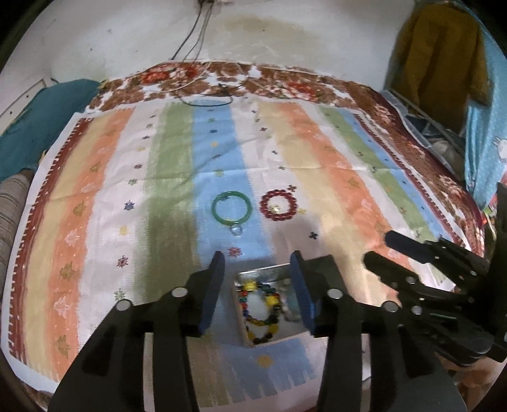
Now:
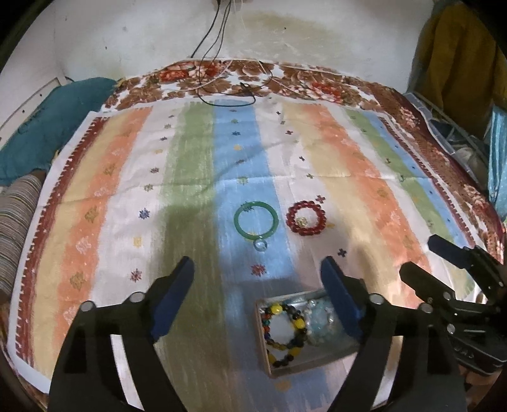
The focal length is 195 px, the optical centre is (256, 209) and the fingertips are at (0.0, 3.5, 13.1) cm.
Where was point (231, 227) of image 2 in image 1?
[209, 214]
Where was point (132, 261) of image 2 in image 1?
[118, 249]
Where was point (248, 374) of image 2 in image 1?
[230, 350]
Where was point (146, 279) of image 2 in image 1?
[132, 264]
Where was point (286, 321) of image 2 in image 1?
[260, 298]
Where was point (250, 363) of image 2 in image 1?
[230, 338]
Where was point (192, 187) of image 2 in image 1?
[173, 180]
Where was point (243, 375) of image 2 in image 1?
[226, 352]
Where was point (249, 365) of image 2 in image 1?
[230, 340]
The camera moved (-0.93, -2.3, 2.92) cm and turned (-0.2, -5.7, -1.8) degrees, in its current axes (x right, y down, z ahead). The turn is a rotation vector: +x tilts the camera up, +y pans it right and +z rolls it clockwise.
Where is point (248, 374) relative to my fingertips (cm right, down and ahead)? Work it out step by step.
In image 1: (230, 350)
Lens distortion: too large to triangulate
Depth by eye ~ 17.9 cm
Right of the camera ~ -1.1 cm
Down from the camera ~ 20.7 cm
From the fingertips = (right, down, depth) - fingertips = (-1.1, 20.7, 17.9) - (0.0, 3.5, 13.1) = (-1.1, 17.2, 4.8) cm
Is that point where the fingertips would close? no
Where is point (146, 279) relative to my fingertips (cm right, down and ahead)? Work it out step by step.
In image 1: (132, 264)
Lens distortion: too large to triangulate
Depth by eye ~ 23.9 cm
Right of the camera ~ -16.2 cm
Down from the camera ~ 10.3 cm
From the fingertips = (right, down, depth) - fingertips = (-16.2, 10.3, 23.9) - (0.0, 3.5, 13.1) = (-16.2, 6.8, 10.8) cm
Is that point where the fingertips would close? no
